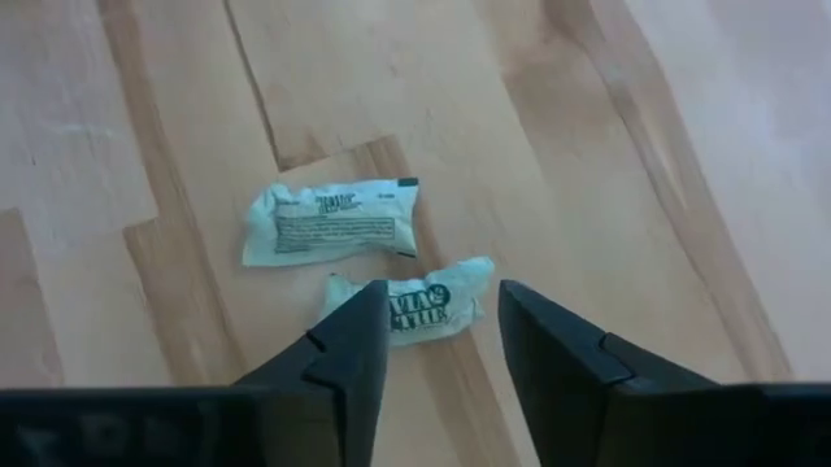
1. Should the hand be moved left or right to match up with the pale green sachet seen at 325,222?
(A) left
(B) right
(A) left
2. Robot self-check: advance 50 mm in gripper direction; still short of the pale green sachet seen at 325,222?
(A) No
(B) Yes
(A) No
